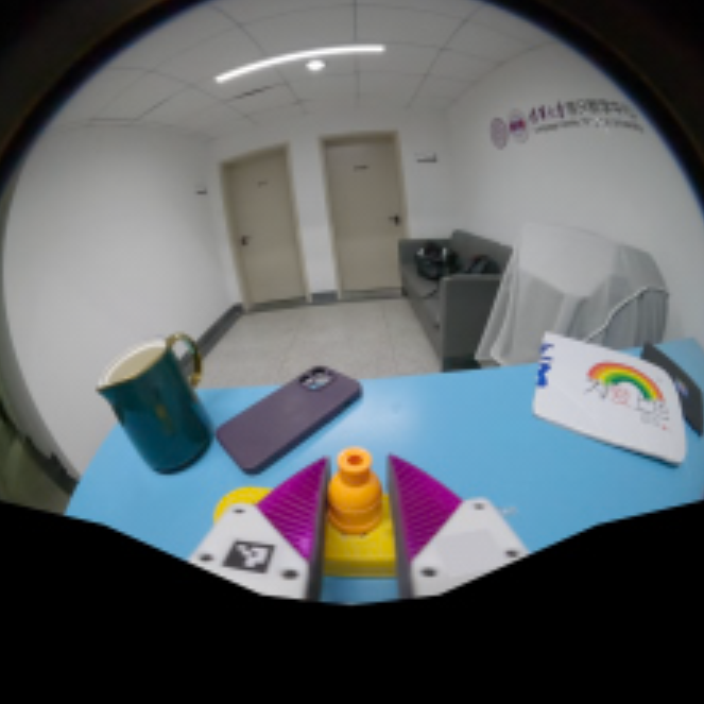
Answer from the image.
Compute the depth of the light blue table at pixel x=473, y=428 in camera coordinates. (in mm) roughly 252mm
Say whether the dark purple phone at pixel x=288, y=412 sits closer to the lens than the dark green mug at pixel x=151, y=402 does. nope
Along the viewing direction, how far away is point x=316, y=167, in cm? roughly 266.7cm
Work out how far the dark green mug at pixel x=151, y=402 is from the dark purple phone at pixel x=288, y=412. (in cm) roughly 14.4cm
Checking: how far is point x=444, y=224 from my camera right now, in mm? roughly 2966mm
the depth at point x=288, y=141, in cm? roughly 249.1cm
